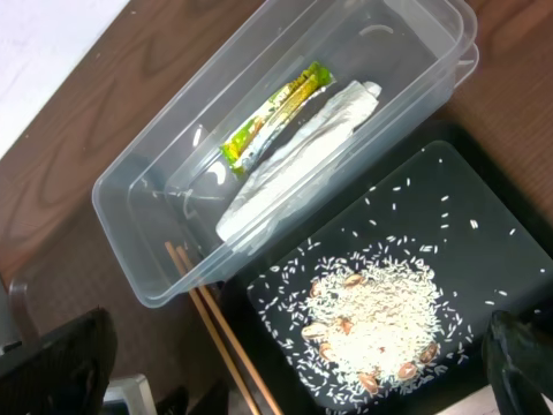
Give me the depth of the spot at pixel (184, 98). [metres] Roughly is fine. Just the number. 0.33
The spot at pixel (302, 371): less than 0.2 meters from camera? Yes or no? No.
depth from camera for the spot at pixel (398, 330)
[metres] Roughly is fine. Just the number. 0.32
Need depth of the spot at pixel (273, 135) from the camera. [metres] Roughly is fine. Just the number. 0.36
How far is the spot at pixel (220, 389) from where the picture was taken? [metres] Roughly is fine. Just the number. 0.37
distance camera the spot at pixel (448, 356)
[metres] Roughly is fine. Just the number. 0.31
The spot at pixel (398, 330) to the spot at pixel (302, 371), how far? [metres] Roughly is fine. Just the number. 0.11
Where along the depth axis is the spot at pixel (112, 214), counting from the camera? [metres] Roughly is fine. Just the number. 0.34
